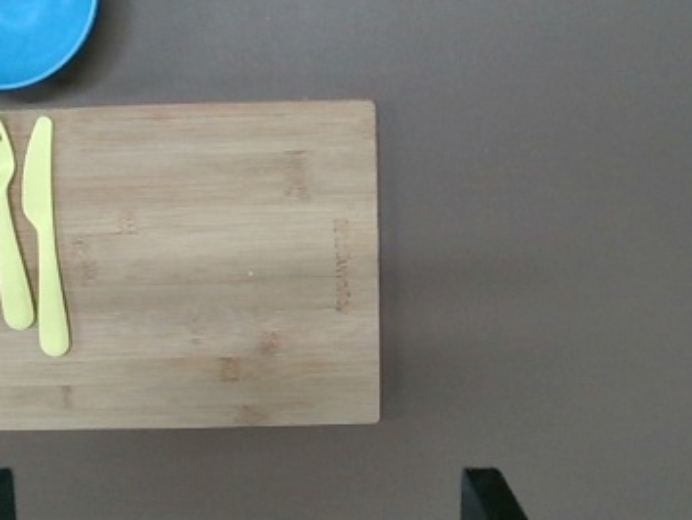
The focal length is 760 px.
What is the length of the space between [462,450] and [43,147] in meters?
0.384

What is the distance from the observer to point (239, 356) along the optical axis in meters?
0.559

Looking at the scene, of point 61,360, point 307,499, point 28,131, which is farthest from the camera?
point 307,499

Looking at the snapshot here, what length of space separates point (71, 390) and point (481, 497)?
1.564ft

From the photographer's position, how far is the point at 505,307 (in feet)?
1.897

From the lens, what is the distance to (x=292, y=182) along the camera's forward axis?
21.10 inches

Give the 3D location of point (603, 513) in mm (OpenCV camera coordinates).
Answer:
(197, 194, 616)

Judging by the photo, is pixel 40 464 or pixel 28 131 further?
pixel 40 464

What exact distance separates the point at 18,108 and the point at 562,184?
39.9cm

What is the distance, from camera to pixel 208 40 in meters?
0.525

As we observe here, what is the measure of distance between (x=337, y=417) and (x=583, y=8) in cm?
34.5

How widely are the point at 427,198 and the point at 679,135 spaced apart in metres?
0.188

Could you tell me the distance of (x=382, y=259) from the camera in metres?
0.564

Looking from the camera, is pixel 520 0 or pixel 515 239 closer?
pixel 520 0

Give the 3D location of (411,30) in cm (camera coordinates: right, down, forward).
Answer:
(4.6, -16.4, 53.3)

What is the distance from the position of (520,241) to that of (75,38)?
0.348 meters

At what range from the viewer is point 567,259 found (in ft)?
1.883

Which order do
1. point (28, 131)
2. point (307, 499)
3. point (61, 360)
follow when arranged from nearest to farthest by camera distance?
point (28, 131)
point (61, 360)
point (307, 499)

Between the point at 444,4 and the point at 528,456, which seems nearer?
the point at 444,4

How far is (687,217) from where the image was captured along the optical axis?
574 mm

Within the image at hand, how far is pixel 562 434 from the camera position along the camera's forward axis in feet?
1.973

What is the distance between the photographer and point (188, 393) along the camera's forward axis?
563 mm

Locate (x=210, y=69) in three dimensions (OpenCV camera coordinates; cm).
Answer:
(-9.8, -13.7, 52.9)
